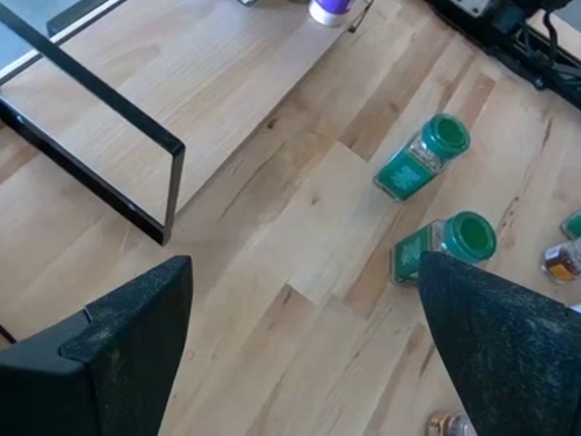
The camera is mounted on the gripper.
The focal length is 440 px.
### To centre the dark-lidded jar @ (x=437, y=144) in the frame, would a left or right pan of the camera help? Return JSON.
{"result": "right"}

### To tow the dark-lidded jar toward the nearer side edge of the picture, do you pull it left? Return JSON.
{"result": "no"}

